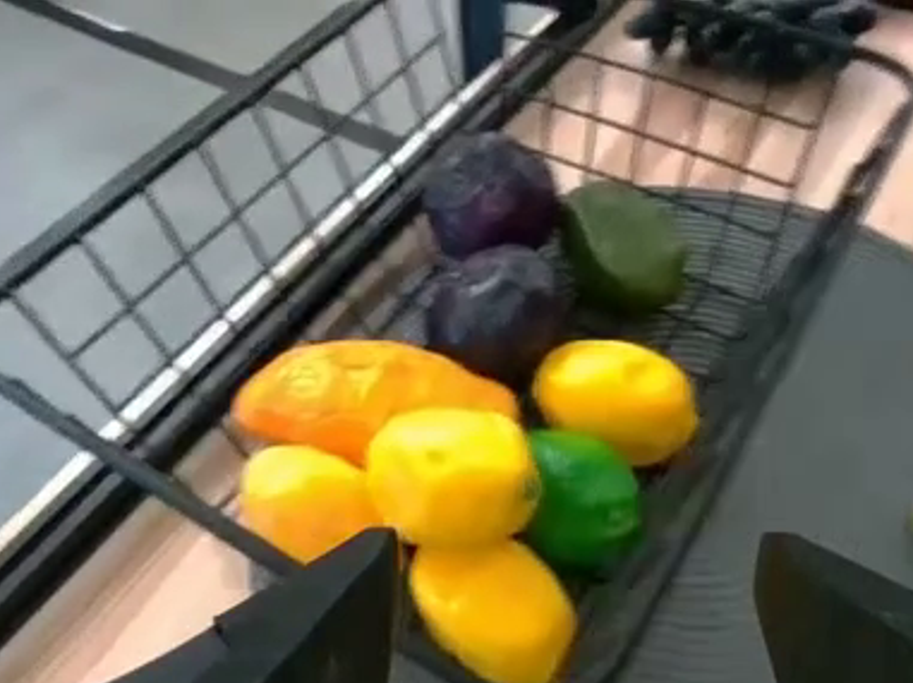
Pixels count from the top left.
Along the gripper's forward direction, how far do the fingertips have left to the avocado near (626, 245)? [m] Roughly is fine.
0.29
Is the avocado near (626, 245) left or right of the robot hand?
right
